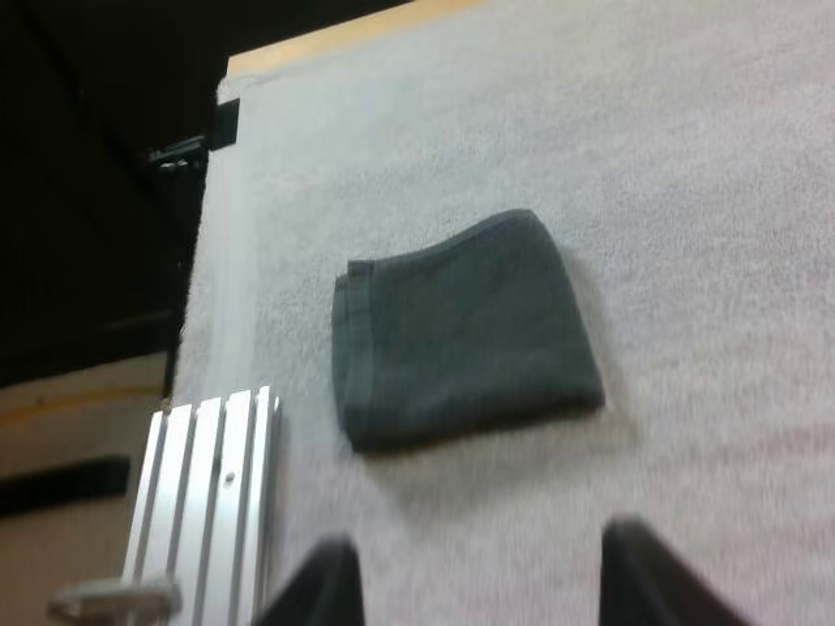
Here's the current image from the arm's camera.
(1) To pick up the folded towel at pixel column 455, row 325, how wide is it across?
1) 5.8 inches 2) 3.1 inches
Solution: 1
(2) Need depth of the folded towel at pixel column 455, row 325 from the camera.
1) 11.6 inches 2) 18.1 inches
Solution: 2
